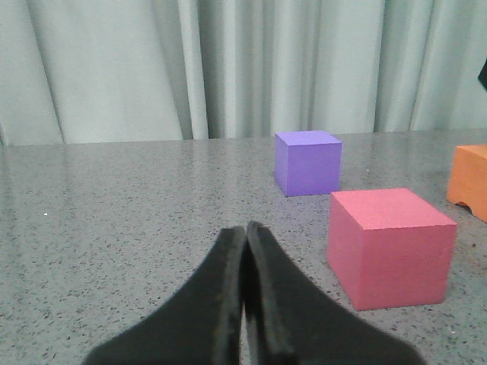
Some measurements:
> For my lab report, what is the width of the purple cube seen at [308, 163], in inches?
about 3.0 in
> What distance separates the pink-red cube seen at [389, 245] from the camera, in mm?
about 228 mm
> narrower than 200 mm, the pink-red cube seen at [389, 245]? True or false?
true
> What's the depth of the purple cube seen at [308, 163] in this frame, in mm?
about 404 mm
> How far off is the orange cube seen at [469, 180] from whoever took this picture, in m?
about 0.368 m
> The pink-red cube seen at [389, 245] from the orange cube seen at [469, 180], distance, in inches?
about 7.7 in
